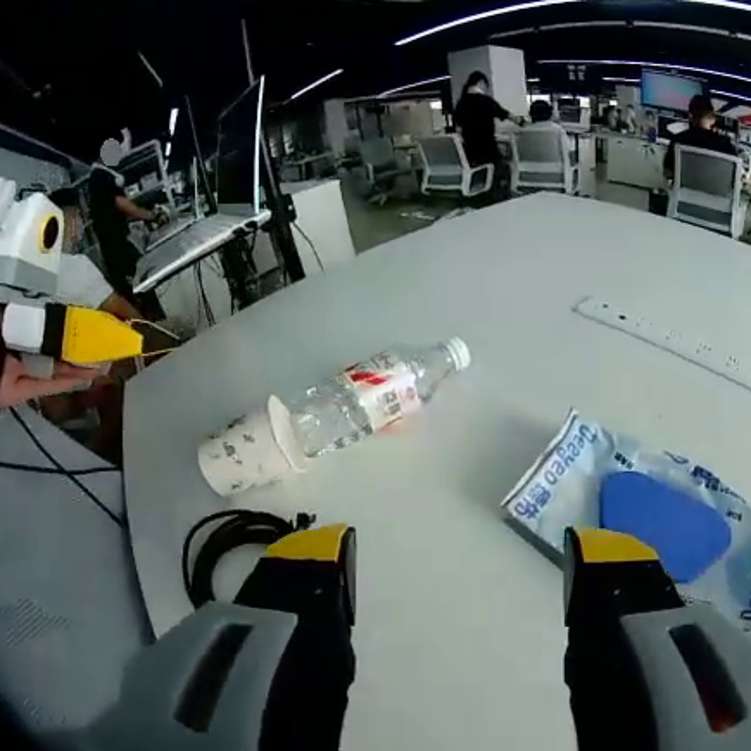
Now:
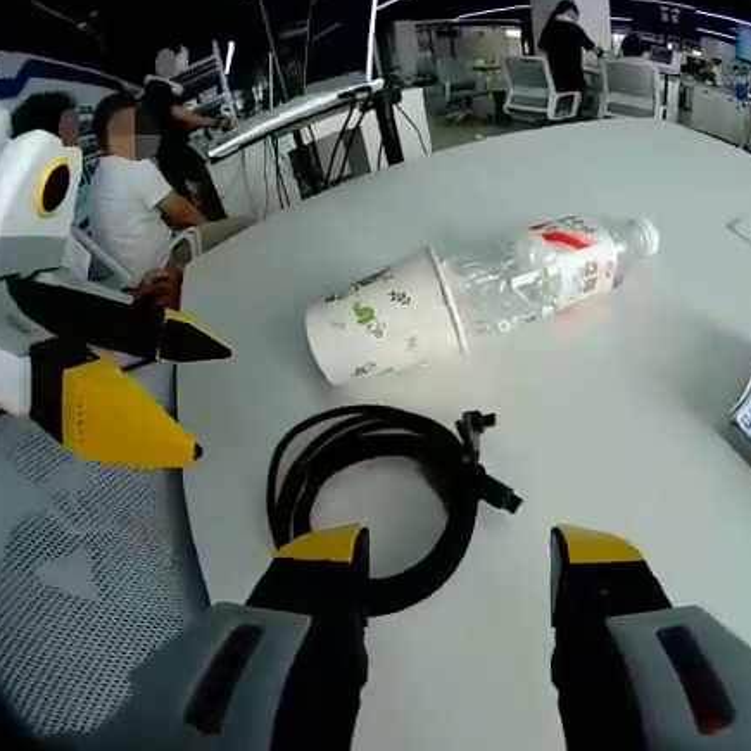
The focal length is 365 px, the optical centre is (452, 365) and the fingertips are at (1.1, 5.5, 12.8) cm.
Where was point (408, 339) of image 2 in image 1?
[257, 466]
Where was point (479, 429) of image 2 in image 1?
[305, 525]
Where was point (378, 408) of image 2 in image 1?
[248, 512]
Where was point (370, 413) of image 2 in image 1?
[242, 515]
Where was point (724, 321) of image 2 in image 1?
[532, 414]
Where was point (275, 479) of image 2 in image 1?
[187, 563]
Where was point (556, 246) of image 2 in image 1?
[360, 384]
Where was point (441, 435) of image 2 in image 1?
[285, 529]
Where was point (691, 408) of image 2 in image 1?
[480, 501]
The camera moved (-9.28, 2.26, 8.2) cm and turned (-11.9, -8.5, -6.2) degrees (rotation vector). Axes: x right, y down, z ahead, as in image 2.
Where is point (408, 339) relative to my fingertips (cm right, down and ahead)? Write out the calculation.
Match in image 1: (257, 466)
Lens distortion: too large to triangulate
Estimated depth ≈ 19.0 cm
Right of the camera = (x − centre x) × depth / focal length = (408 − 452) × 19.0 / 365 = -2.3 cm
Down from the camera = (y − centre y) × depth / focal length = (339 − 365) × 19.0 / 365 = -1.4 cm
From the fingertips = (right, down, depth) − fingertips = (-2.3, -1.4, 19.0) − (1.1, 5.5, 12.8) = (-3.4, -6.9, 6.2) cm
Between the fingers? no
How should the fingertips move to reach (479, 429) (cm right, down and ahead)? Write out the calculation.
Match in image 1: (305, 525)
Lens distortion: too large to triangulate
Estimated depth ≈ 18.0 cm
Right of the camera = (x − centre x) × depth / focal length = (479 − 452) × 18.0 / 365 = 1.3 cm
Down from the camera = (y − centre y) × depth / focal length = (429 − 365) × 18.0 / 365 = 3.2 cm
From the fingertips = (right, down, depth) − fingertips = (1.3, 3.2, 18.0) − (1.1, 5.5, 12.8) = (0.2, -2.3, 5.2) cm
Between the fingers? no
